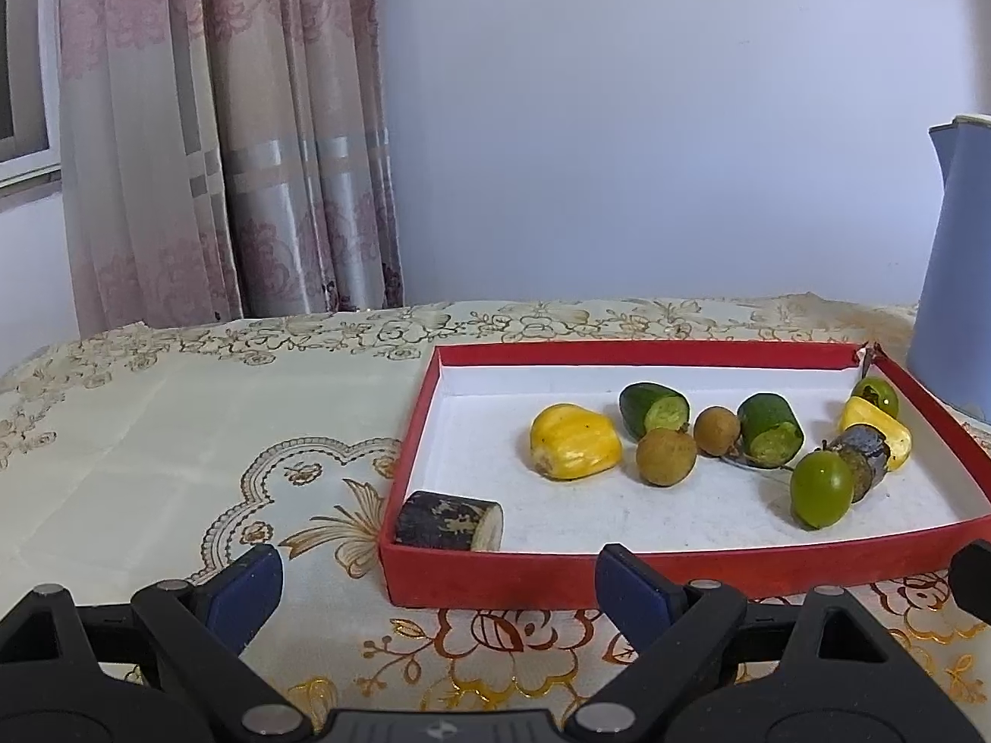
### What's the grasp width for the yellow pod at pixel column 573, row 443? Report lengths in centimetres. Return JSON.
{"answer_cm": 4.6}

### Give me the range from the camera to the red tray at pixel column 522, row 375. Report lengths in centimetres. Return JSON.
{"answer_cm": 35.5}

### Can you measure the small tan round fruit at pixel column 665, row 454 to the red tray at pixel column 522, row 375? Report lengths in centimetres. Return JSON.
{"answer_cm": 12.2}

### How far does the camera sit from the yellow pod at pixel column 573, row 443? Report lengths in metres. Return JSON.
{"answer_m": 0.271}

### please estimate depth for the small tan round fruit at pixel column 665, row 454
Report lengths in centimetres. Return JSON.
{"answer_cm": 25.5}

